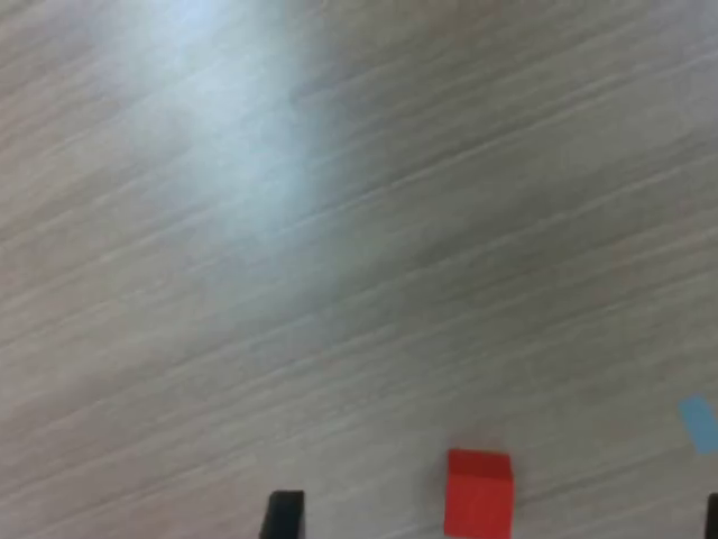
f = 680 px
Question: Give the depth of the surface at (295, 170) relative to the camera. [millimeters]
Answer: ~284 mm.

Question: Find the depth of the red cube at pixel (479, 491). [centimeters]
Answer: ~26.6 cm.

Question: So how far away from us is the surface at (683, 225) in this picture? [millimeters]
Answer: ~266 mm.

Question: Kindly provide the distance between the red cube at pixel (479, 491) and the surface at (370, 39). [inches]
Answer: ~7.1 in.

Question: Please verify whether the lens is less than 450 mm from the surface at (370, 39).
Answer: Yep.

